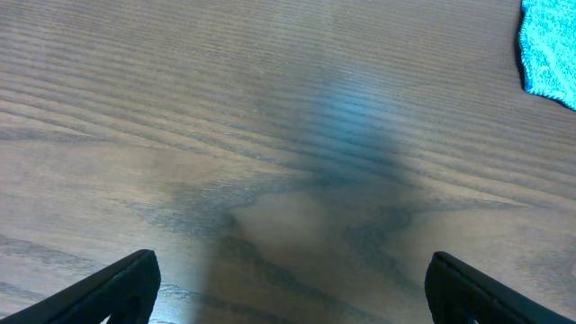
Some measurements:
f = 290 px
<question>Measure the gap from the fingertips to the blue cloth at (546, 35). Give it in centimeters. Round it. Answer in JSON.</question>
<answer>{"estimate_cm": 28}</answer>
